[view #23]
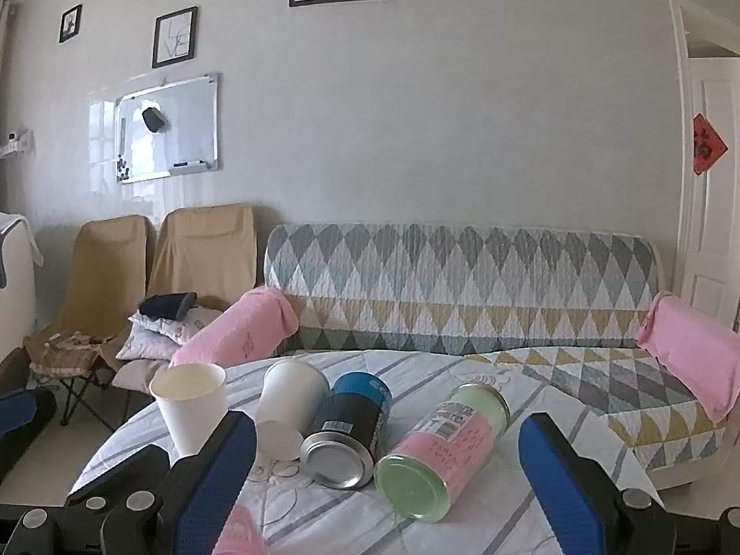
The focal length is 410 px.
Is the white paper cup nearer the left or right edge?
Left
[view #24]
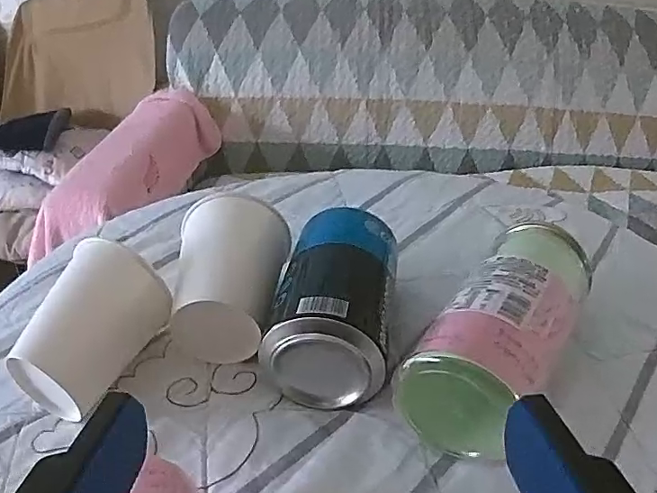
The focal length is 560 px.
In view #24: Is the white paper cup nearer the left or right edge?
Left
